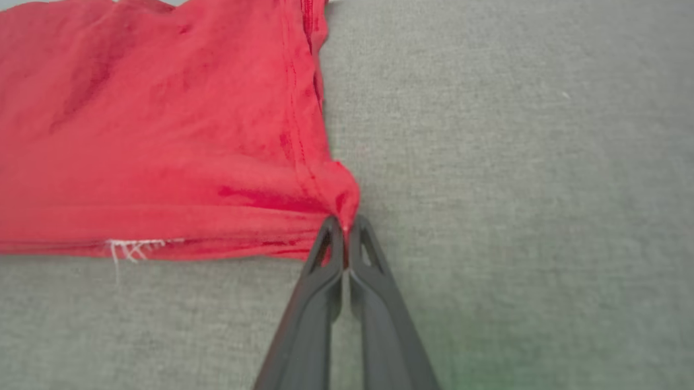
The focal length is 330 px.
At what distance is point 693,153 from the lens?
4.93 inches

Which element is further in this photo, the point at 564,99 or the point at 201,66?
the point at 201,66

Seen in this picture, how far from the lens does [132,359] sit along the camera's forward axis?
0.108 metres

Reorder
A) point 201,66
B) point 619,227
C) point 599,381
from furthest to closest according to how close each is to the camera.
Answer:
point 201,66 > point 619,227 > point 599,381

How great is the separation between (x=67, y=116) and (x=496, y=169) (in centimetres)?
22.7

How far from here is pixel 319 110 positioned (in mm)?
161

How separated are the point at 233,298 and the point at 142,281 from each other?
4.0 cm

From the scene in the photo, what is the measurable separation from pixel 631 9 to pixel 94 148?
304mm

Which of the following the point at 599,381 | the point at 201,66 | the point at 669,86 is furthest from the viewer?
the point at 201,66

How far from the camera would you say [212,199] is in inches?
5.39

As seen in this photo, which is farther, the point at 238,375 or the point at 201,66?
the point at 201,66

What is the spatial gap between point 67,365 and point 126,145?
100 mm

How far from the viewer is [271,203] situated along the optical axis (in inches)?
5.17

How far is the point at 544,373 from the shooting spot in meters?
0.093

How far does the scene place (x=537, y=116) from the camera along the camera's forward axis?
0.474ft

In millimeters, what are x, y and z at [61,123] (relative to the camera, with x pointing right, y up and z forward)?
(-160, 40, 177)

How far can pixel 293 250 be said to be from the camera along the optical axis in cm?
11.9

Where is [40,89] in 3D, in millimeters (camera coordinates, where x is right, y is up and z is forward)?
(-187, 65, 191)

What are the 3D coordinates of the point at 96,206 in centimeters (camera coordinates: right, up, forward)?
(-11.3, -0.5, 14.2)

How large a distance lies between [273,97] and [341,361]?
0.130 metres

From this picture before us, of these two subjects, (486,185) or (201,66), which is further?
(201,66)

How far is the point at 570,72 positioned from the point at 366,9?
0.431ft

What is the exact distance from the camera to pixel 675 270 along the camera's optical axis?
4.06 inches
